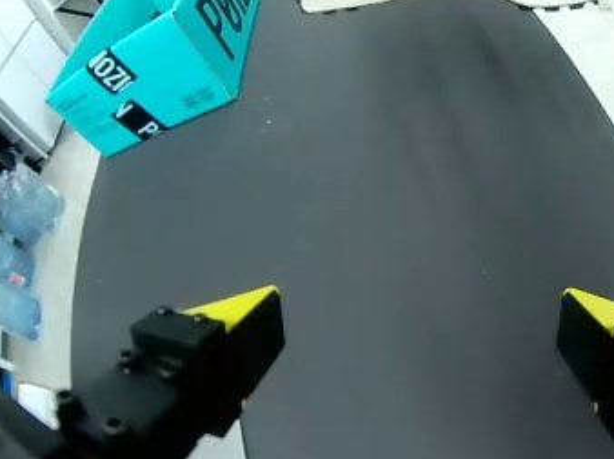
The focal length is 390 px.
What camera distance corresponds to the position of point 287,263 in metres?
0.356

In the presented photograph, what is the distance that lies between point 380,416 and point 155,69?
447 millimetres

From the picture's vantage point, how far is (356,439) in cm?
26.9

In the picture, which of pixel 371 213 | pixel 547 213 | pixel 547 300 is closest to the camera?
pixel 547 300

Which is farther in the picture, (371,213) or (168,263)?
(168,263)

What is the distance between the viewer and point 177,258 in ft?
1.379

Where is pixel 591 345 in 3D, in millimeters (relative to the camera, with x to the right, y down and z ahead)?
(66, 33, 73)

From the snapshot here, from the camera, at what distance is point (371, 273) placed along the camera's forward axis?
0.317 metres

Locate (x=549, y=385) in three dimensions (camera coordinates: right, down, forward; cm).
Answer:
(16.2, 12.3, 22.1)

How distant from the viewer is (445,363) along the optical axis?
0.862 ft

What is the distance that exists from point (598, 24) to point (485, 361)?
1.645m

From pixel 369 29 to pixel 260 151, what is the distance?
0.707ft

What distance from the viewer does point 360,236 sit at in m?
0.335

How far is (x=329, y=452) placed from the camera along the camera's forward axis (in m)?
0.274

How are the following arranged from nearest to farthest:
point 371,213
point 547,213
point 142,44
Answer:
1. point 547,213
2. point 371,213
3. point 142,44

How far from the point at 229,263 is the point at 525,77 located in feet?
1.184

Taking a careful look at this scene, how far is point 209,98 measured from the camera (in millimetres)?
484

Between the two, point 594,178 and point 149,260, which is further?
point 149,260

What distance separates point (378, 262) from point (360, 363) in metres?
0.087

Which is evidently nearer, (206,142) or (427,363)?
(427,363)

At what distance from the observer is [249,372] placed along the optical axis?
0.096 metres

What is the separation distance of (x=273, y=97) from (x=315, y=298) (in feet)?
0.865

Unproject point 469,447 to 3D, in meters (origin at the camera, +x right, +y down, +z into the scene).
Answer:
(0.103, 0.166, 0.231)
